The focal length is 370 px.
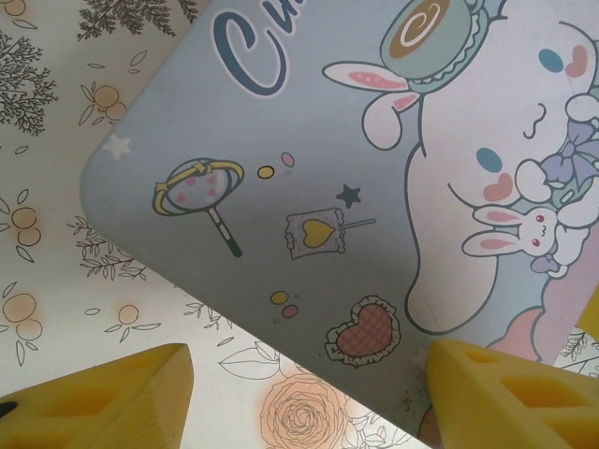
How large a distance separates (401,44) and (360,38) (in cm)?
1.1

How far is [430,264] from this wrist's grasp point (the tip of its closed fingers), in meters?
0.040

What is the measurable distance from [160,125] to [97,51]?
0.105 metres

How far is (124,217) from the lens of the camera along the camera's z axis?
0.083 metres

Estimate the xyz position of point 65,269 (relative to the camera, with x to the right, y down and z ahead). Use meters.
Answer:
(-0.100, 0.019, 0.152)

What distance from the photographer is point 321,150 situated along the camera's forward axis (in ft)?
0.298

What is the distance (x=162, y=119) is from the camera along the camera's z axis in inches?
3.37

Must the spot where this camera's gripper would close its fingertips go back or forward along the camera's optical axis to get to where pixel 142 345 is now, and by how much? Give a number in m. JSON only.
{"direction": "forward", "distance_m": 0.061}

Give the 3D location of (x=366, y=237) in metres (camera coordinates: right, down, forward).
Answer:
(0.016, 0.003, 0.092)

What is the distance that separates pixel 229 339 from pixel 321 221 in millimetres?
93

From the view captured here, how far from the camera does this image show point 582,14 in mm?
101

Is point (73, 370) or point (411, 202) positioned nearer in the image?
point (411, 202)

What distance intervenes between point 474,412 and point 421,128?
0.217 feet

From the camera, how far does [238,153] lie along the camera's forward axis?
3.46 inches

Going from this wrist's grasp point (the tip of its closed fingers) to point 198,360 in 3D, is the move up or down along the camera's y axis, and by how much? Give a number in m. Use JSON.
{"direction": "down", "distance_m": 0.024}

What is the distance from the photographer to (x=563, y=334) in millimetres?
98

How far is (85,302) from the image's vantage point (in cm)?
15.2

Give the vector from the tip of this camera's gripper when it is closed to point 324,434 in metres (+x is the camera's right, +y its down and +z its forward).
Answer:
(0.008, 0.060, 0.069)

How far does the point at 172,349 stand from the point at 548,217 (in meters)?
0.103

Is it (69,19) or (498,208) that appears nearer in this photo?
(498,208)

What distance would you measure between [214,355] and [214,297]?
0.277 ft

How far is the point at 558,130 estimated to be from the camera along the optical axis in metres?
0.100

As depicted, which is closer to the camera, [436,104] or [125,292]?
[436,104]

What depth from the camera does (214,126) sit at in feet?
0.286

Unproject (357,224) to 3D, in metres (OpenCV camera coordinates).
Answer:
(0.014, 0.000, 0.092)
